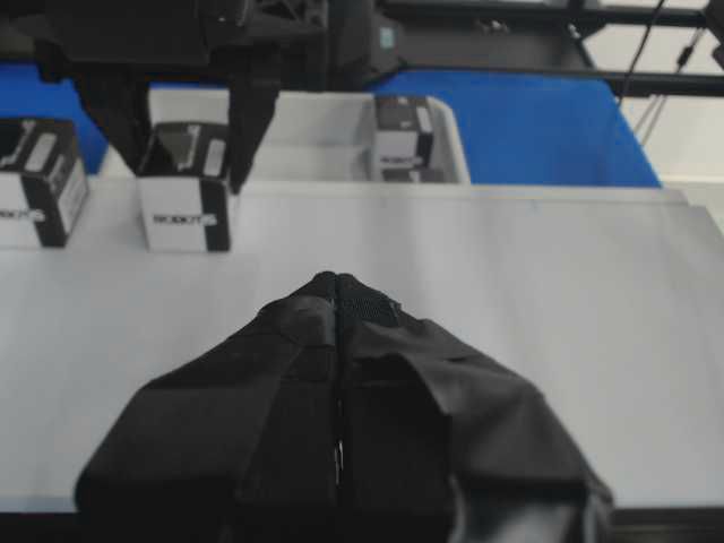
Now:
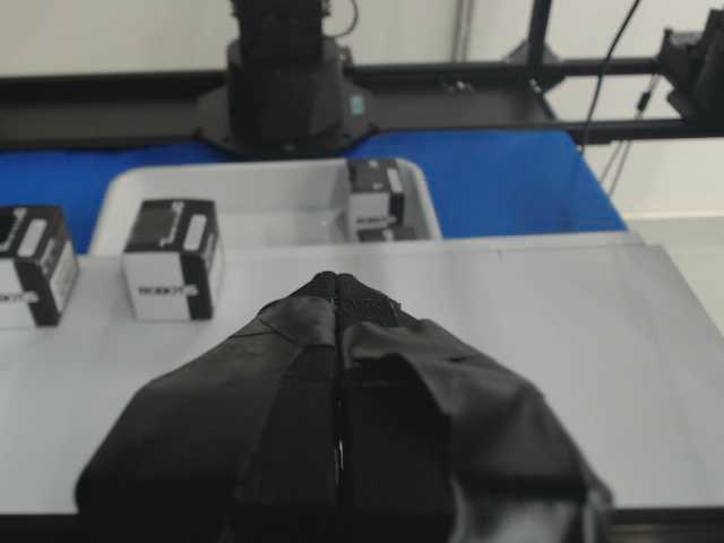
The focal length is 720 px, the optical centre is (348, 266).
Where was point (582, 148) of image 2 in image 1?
[619, 100]
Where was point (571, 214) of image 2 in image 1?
[605, 168]
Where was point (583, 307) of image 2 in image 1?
[619, 266]
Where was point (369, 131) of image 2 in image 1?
[397, 67]
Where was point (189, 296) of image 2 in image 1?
[207, 226]
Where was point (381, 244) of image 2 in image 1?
[407, 186]
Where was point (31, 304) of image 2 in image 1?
[36, 223]
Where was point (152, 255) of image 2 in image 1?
[169, 179]
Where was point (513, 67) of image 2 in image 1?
[551, 9]
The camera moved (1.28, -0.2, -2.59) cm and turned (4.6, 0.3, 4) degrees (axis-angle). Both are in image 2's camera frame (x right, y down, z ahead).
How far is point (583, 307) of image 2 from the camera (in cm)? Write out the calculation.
In image 1: (619, 266)
Lens distortion: small
Corrected for the turn = (619, 266) rotated by (-4.6, -0.3, -4) degrees = (617, 305)
Shift in x = 617 − 583 = 34 px
Pixels from centre = 617 − 348 = 269 px
Depth = (focal length × move right − pixels from centre × move ahead) / shift = (720 × 1.28 − 269 × (-2.59)) / 34 = (921.6 − (-696.71)) / 34 = 1618.31 / 34 = 47.6 cm
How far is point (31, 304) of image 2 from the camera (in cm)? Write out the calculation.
In image 1: (36, 223)
Lens distortion: small
Corrected for the turn = (36, 223) rotated by (-4.6, -0.3, -4) degrees = (31, 303)
Shift in y = 303 − 304 = -1 px, too small to triangulate
Depth by eye ≈ 43.8 cm
